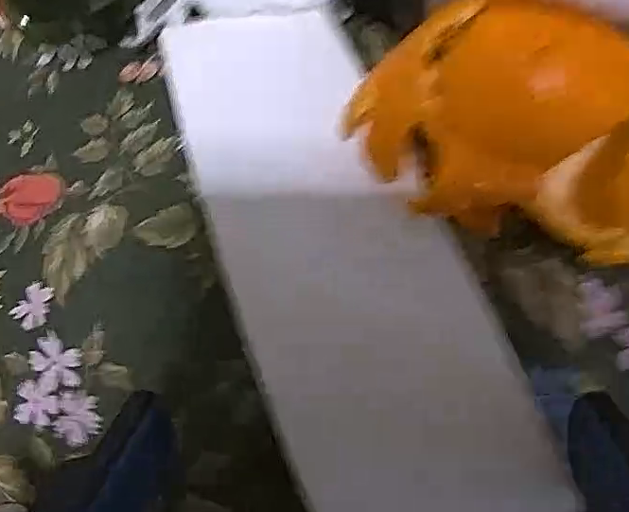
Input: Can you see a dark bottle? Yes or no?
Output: no
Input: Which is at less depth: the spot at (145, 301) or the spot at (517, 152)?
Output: spot at (517, 152)
